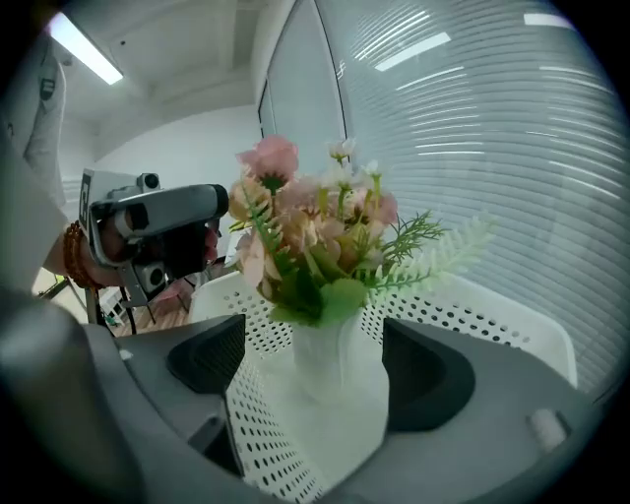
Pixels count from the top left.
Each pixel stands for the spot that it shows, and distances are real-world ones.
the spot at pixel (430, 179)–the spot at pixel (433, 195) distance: 4.8 cm
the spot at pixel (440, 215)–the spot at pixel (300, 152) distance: 104.3 cm
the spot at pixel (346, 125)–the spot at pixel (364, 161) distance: 19.6 cm
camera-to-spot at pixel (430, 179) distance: 35.3 cm
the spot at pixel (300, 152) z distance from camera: 102.2 cm
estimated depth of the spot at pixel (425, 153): 33.2 cm
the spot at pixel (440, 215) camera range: 36.3 cm
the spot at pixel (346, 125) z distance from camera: 53.5 cm
